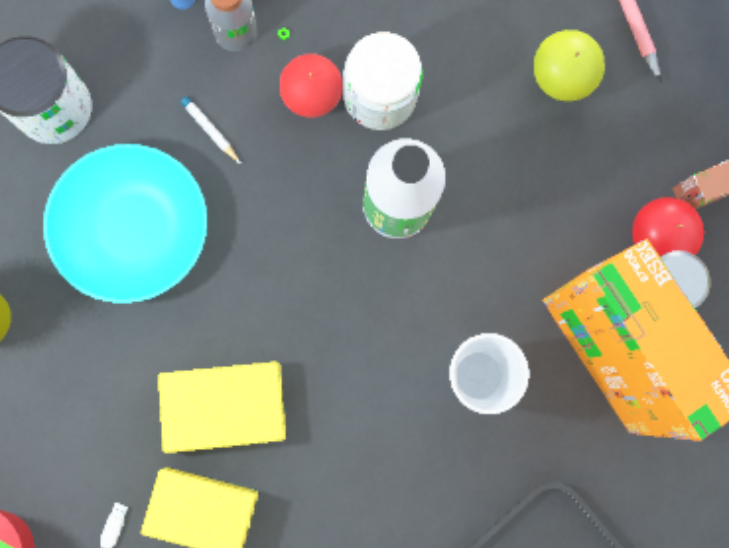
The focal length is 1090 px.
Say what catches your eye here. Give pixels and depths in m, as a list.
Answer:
- box [649,347]: 0.855 m

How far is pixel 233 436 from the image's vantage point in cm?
101.6

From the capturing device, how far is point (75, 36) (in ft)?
3.567

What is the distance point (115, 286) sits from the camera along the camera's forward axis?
1041mm

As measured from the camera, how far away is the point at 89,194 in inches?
41.65

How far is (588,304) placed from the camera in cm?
92.0

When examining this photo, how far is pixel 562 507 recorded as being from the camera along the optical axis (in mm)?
1043

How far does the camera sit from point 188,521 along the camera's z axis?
3.268ft
